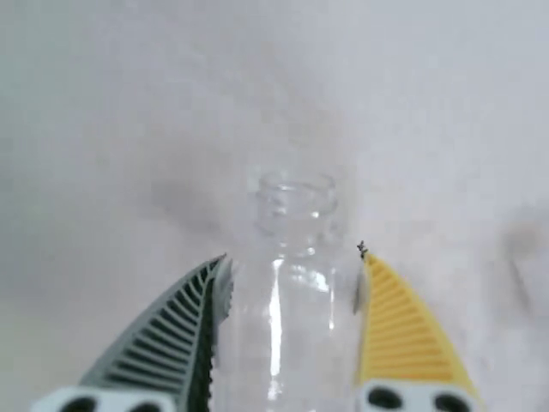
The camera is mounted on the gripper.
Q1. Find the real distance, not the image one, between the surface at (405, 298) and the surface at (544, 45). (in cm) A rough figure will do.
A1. 10 centimetres

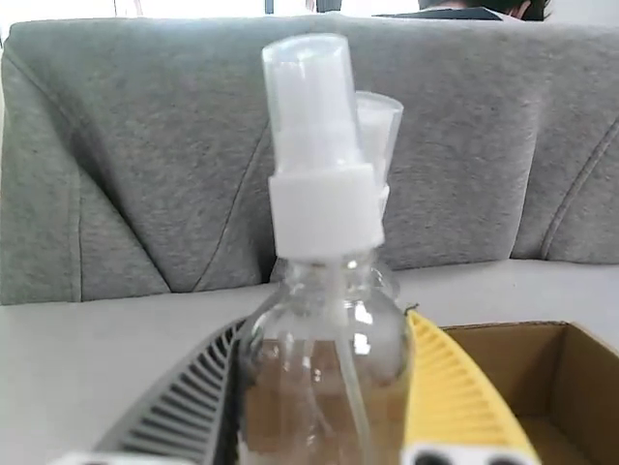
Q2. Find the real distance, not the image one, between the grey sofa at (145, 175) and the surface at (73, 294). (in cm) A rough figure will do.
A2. 15 centimetres

